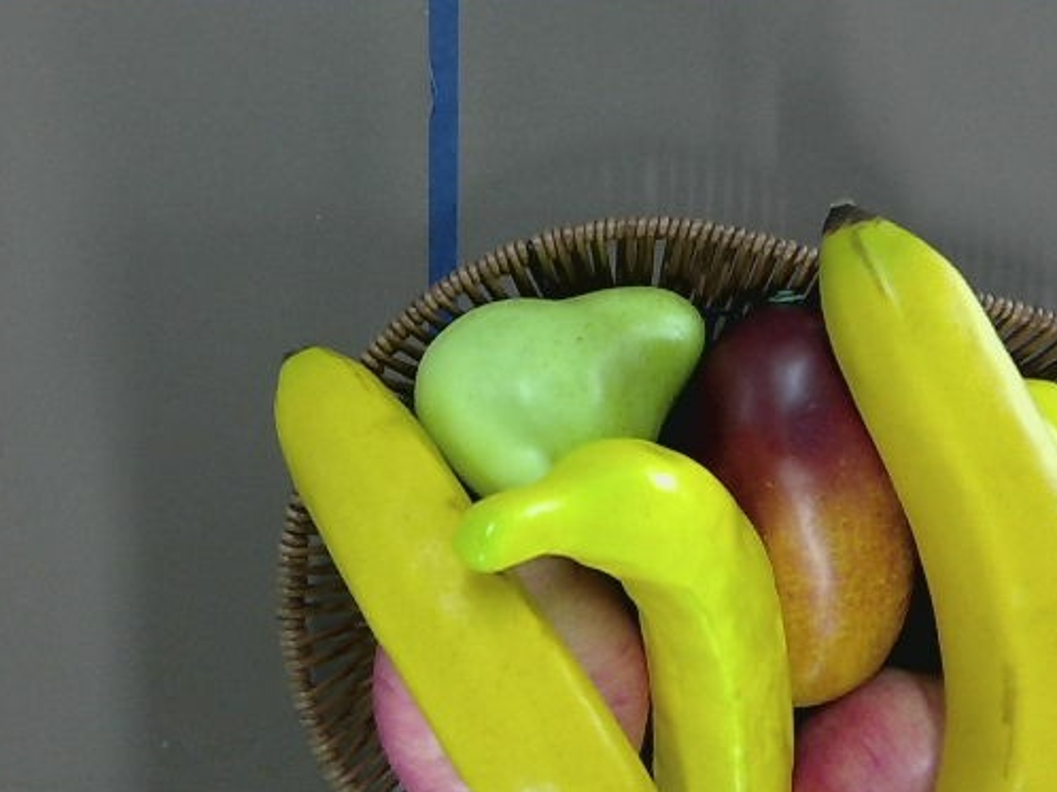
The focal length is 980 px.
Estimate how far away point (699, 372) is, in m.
0.271
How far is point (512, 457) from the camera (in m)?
0.250
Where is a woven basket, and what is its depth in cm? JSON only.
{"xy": [724, 268], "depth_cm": 28.1}
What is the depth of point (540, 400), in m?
0.252
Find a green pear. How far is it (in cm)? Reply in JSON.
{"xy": [531, 379], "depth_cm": 25.3}
